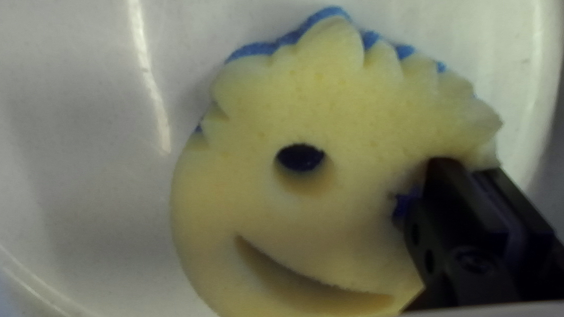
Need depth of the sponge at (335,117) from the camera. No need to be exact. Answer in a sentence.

In this image, the depth of the sponge at (335,117) is roughly 0.15 metres.

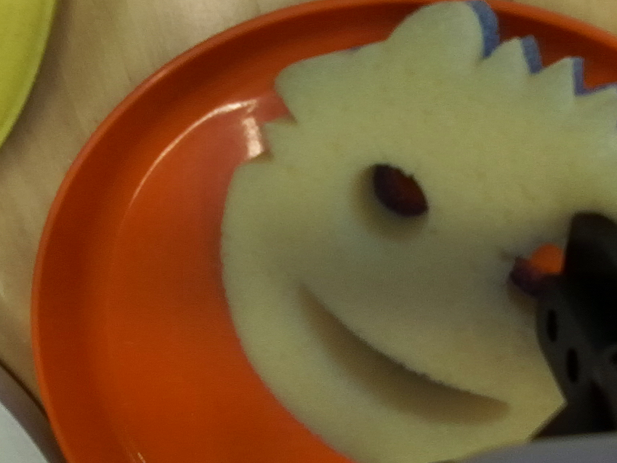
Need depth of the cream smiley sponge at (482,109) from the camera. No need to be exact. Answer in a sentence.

In this image, the depth of the cream smiley sponge at (482,109) is roughly 0.15 metres.

